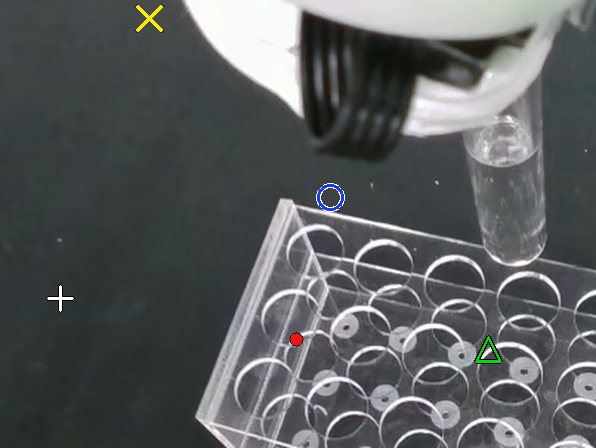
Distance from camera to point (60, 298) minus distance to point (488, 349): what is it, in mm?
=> 51 mm
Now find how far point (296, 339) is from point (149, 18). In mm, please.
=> 202 mm
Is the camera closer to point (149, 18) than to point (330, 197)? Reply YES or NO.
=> NO
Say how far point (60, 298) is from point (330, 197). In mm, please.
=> 122 mm
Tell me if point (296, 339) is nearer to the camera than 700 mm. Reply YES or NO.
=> YES
